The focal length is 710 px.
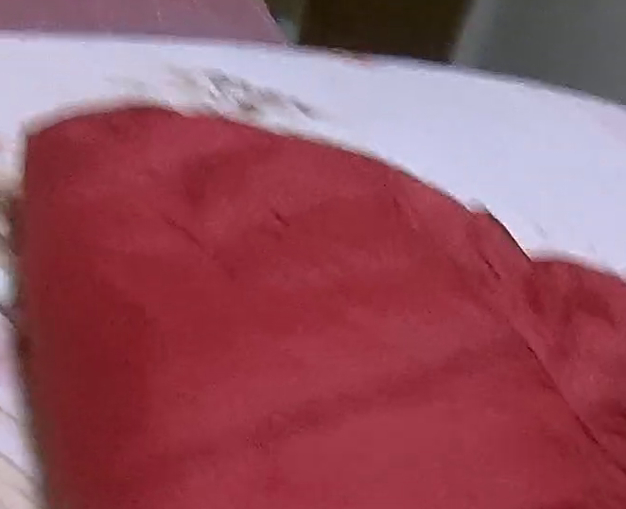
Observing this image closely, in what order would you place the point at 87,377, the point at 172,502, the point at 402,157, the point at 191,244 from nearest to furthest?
the point at 172,502, the point at 87,377, the point at 191,244, the point at 402,157

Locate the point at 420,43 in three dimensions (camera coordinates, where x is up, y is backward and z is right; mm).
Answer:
(1062, -3389, 523)

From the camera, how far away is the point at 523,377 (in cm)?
20.5

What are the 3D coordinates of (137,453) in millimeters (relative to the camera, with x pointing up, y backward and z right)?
(-46, -157, -41)

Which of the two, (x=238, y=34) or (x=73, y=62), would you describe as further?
(x=238, y=34)

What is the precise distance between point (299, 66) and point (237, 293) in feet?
1.724

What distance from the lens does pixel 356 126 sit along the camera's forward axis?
579mm

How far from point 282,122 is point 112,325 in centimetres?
38.0

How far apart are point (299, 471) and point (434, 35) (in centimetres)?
347.6

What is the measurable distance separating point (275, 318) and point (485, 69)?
3451 millimetres

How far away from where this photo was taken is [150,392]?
17.0 centimetres

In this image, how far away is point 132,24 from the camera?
1613 mm

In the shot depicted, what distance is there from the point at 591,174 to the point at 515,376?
509mm

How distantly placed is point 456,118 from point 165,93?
28.2 cm

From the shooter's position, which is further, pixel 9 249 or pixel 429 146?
pixel 429 146

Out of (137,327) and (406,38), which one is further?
(406,38)

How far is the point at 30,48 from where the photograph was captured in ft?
1.917

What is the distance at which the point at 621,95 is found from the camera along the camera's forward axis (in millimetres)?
2583

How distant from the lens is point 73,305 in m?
0.201

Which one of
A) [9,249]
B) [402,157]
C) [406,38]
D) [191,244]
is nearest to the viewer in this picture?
[191,244]

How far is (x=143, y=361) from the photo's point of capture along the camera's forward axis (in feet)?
0.581

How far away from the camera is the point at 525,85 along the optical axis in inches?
34.78

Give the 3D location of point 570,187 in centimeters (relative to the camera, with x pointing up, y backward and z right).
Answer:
(6.7, -60.1, 22.7)
